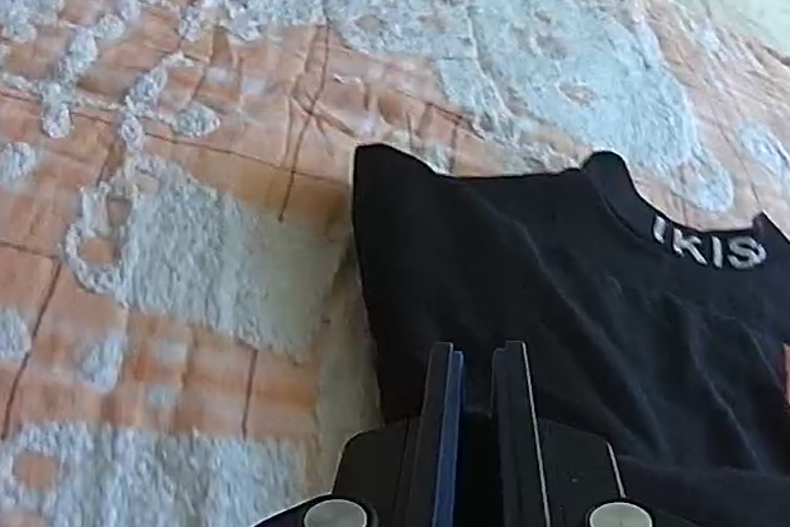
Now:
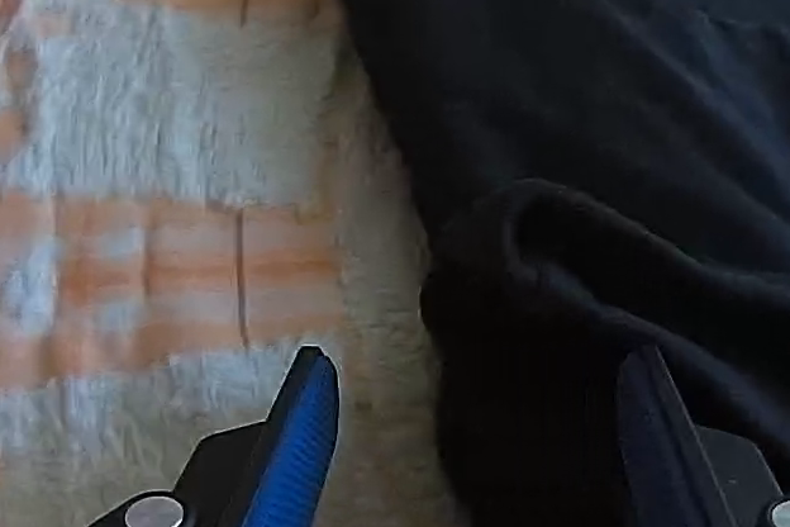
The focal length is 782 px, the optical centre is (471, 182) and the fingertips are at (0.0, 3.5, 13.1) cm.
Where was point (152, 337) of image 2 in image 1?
[183, 414]
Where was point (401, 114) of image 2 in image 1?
[378, 312]
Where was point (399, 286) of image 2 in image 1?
[353, 424]
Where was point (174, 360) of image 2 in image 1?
[195, 432]
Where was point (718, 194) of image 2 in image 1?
[588, 409]
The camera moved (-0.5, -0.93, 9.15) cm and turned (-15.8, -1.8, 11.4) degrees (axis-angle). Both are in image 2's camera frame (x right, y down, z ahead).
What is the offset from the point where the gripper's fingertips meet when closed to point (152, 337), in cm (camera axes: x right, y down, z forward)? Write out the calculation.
Match in image 1: (183, 414)
Lens distortion: significant, but it mostly cancels in the depth
Corrected for the turn = (183, 414) rotated by (15.8, 1.8, -11.4) degrees = (252, 238)
Disparity in x = 252 - 152 = 100 px
Pixels from centre = 252 - 471 = -219 px
Depth = (focal length · move right - pixels from centre · move ahead) / disparity = (782 · (-0.5) - (-219) · 9.15) / 100 = (-391 - (-2003.85)) / 100 = 1612.85 / 100 = 16.1 cm
Right of the camera ≈ -7.1 cm
Down from the camera ≈ 3.4 cm
Offset = (right, down, depth) - fingertips = (-7.1, 3.4, 16.1) - (0.0, 3.5, 13.1) = (-7.1, -0.1, 3.0) cm
Is that point where the fingertips would close? no
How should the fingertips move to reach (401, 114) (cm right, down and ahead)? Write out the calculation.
Match in image 1: (378, 312)
Lens distortion: small
Corrected for the turn = (378, 312) rotated by (15.8, 1.8, -11.4) degrees = (409, 109)
Disparity in x = 409 - 401 = 8 px, too small to triangulate
Depth by eye ≈ 19.9 cm
Right of the camera = (x - centre x) · depth / focal length = (401 - 471) · 19.9 / 782 = -1.8 cm
Down from the camera = (y - centre y) · depth / focal length = (114 - 182) · 19.9 / 782 = -1.7 cm
Offset = (right, down, depth) - fingertips = (-1.8, -1.7, 19.9) - (0.0, 3.5, 13.1) = (-1.8, -5.2, 6.8) cm
Is that point where the fingertips would close? no
